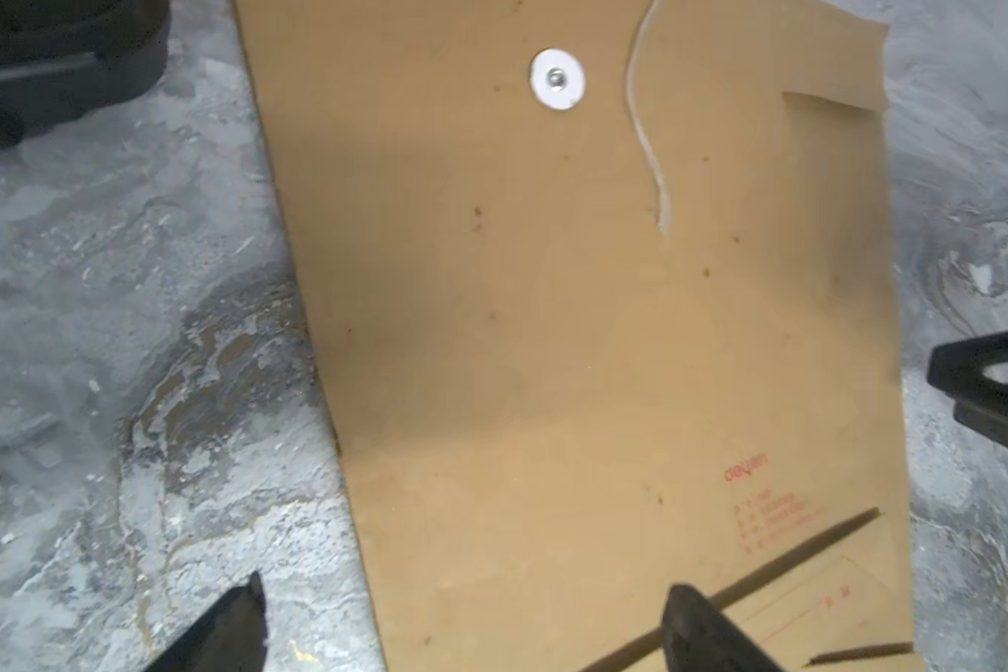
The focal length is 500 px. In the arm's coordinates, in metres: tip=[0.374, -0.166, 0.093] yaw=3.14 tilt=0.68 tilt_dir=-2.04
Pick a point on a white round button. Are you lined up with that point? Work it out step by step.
White round button: at (557, 78)
Where the gripper would land if lowered straight down: (388, 527)
Gap right in the image: about 0.073 m
Gap up in the image: about 0.168 m
Image right, in the arm's axes = (cos(yaw), sin(yaw)) = (cos(3.14), sin(3.14)) = (-1.000, 0.002)
Image up, in the arm's axes = (-sin(yaw), cos(yaw)) = (-0.002, -1.000)
Move = gap right * image right + gap up * image up = 0.073 * (-1.000, 0.002) + 0.168 * (-0.002, -1.000) = (-0.073, -0.168) m
New position = tip + move = (0.374, -0.166) + (-0.073, -0.168) = (0.301, -0.334) m
Distance to move = sqrt((-0.073)^2 + (-0.168)^2) = 0.183 m
Lined up (within 0.02 m)? 0.183 >= 0.02, so no
